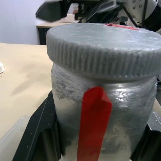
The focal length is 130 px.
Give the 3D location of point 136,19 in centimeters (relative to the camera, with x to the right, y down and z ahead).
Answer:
(11.2, -12.2, 26.2)

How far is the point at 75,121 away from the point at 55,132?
0.50 inches

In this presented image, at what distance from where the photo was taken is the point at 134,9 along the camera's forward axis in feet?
0.814

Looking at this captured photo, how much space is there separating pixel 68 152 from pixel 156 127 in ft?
0.145

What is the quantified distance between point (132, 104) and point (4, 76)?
395mm

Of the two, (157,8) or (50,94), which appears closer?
(50,94)

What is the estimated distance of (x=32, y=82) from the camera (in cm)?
34.6

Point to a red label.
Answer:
[95, 124]

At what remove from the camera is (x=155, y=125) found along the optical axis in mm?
61

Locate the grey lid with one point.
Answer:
(109, 43)

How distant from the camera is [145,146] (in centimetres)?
6.3

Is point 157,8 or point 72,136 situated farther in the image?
point 157,8

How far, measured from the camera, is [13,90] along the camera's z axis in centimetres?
31.6

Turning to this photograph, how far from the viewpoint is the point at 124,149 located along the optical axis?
6.0 centimetres

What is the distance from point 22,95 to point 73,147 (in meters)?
0.269

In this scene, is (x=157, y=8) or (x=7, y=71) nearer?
(x=157, y=8)

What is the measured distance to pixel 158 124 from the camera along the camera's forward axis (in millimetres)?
62

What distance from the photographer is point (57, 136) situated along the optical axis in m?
0.063

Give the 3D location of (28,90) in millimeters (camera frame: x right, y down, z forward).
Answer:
(-123, 24, 317)
